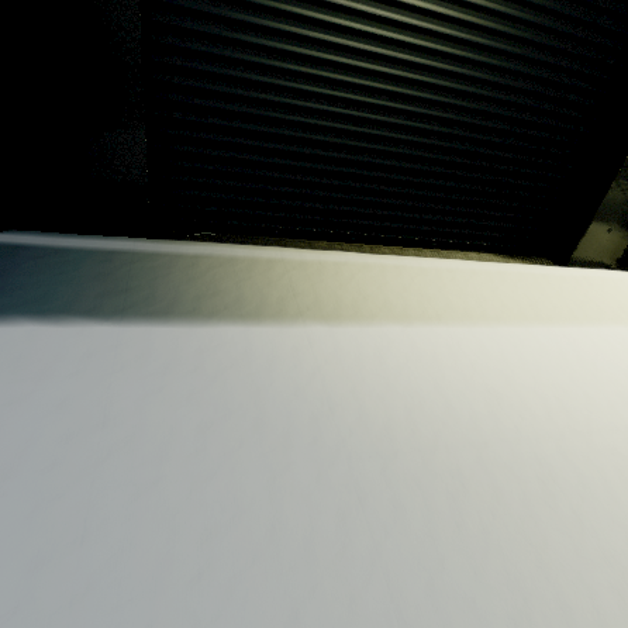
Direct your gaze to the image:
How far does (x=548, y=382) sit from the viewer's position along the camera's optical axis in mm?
3403

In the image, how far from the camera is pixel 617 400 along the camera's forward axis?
335 centimetres

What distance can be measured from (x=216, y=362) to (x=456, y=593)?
6.24 ft

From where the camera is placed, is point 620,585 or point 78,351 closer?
point 620,585

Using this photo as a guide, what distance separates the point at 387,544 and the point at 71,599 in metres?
1.33

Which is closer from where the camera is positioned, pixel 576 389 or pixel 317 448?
pixel 317 448

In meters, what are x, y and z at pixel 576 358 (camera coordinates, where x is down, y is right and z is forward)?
(0.39, 2.32, 3.75)

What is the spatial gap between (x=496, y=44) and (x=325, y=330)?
3.25m

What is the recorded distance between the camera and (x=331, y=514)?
222 centimetres

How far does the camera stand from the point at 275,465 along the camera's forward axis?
242cm

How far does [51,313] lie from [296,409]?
5.71ft

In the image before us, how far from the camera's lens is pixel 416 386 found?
123 inches

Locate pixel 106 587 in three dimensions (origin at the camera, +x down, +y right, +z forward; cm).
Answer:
(109, -81, 185)

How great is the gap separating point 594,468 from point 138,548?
268 centimetres

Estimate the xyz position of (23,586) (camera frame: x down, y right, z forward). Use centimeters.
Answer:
(104, -110, 182)

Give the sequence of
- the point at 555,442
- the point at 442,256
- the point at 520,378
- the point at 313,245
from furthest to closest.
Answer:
the point at 442,256
the point at 313,245
the point at 520,378
the point at 555,442

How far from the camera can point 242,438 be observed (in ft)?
8.33

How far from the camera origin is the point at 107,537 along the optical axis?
2.01m

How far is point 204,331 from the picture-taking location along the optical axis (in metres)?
3.26

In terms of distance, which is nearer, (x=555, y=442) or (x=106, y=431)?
(x=106, y=431)

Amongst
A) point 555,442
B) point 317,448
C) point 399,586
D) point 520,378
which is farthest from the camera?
point 520,378

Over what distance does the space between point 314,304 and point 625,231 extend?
453 cm

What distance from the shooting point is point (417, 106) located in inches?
174
